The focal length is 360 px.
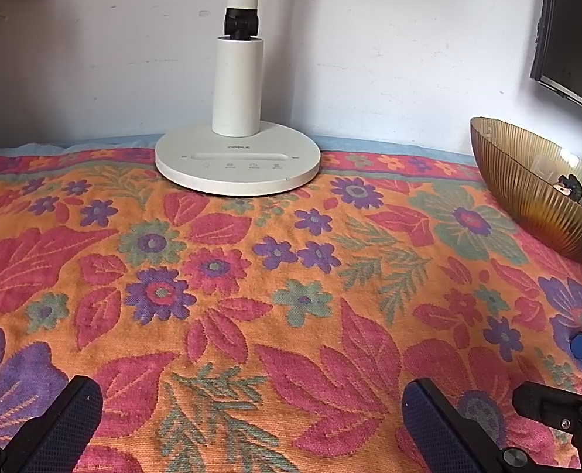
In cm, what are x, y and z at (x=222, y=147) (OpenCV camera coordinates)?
(-6.2, -8.4, 32.5)

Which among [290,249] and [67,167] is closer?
[290,249]

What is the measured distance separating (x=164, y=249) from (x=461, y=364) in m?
0.192

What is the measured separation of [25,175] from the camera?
280mm

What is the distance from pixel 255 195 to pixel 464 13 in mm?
397

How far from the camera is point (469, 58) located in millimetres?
422

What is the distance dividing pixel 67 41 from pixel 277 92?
10.49 inches

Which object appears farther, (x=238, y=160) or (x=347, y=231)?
(x=238, y=160)

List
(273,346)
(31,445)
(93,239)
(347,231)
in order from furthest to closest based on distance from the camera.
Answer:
(347,231), (93,239), (273,346), (31,445)

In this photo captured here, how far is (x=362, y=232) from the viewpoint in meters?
0.267

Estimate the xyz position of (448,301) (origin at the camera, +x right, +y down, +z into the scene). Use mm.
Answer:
(103, 40, 216)

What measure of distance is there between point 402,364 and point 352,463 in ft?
0.204

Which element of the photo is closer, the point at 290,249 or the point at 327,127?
the point at 290,249

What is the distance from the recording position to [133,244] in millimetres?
220

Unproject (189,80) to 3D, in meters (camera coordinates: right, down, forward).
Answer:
(-0.113, -0.187, 0.386)

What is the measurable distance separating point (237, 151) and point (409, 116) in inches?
10.73

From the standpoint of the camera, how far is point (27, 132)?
14.37 inches

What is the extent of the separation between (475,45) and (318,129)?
269 mm

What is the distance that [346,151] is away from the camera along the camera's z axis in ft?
1.270

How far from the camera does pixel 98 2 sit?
0.305m

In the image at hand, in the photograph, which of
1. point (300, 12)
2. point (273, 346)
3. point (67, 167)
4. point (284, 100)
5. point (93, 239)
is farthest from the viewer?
point (284, 100)

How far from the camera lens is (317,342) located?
176 mm

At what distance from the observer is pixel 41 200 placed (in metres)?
0.243
